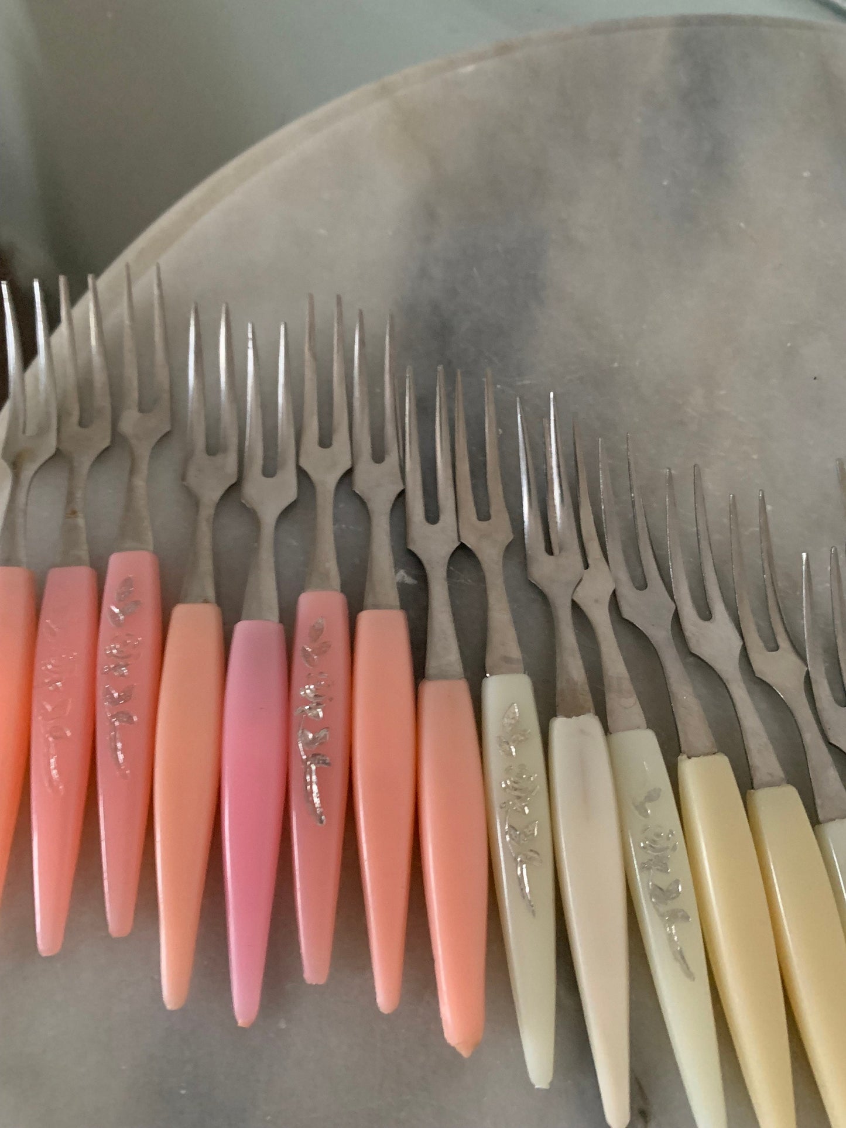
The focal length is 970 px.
What is the distance between the camera and the pink fork handle at (250, 800)? I need it in mm. The pink fork handle at (250, 800) sits about 175 mm away.
Give me the depth of the peach colored handle at (383, 787). I need it in mm. The camera is 178 mm from the peach colored handle at (383, 787).
Determine the length of the stainless steel fork at (512, 767). I need it in mm. It measures roughly 131 mm.
How far off is the stainless steel fork at (512, 767) from whoever took this picture? I need it in mm. Somewhere near 182 mm.
